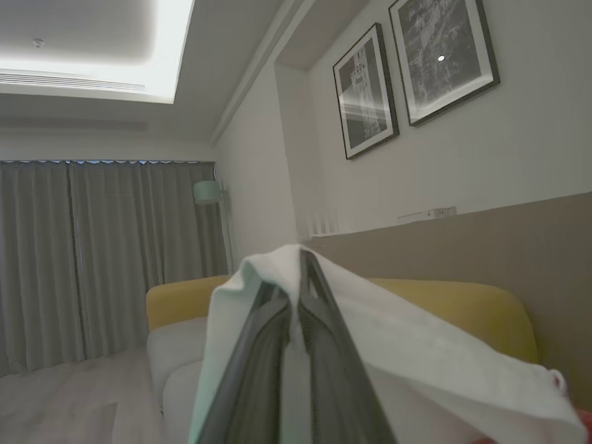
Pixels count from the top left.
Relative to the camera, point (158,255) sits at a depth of 134.7 in.
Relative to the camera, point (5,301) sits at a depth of 107.4 in.
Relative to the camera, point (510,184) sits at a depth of 44.7 in.
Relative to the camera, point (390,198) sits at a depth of 66.2 in.
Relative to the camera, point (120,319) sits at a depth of 123.6 in.
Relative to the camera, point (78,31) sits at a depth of 84.2 in.
